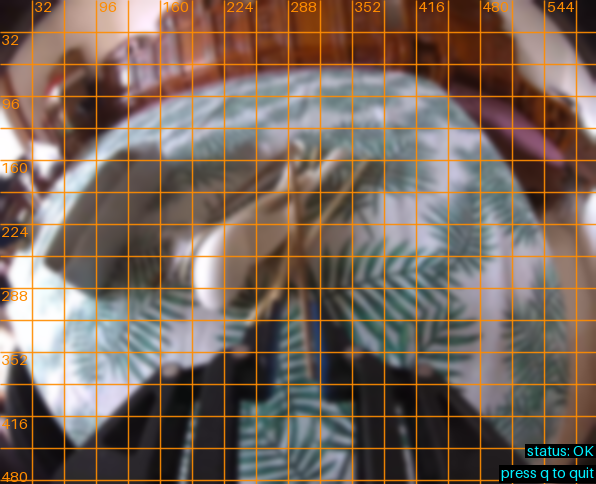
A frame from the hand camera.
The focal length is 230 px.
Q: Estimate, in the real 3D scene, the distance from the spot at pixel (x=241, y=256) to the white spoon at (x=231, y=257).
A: 0.7 cm.
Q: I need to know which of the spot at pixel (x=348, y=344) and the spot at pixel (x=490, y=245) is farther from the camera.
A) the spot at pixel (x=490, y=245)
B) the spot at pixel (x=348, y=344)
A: A) the spot at pixel (x=490, y=245)
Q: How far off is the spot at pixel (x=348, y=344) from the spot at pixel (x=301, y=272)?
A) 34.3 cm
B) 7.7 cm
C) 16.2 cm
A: B) 7.7 cm
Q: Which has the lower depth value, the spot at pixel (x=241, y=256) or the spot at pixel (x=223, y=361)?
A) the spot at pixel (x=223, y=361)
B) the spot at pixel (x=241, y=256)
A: A) the spot at pixel (x=223, y=361)
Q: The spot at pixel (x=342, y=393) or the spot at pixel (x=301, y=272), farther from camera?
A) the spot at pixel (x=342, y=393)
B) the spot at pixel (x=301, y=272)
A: B) the spot at pixel (x=301, y=272)
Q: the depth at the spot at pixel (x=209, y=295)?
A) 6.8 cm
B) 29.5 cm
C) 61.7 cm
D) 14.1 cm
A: D) 14.1 cm
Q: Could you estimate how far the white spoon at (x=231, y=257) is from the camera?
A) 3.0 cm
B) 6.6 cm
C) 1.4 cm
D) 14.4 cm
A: D) 14.4 cm
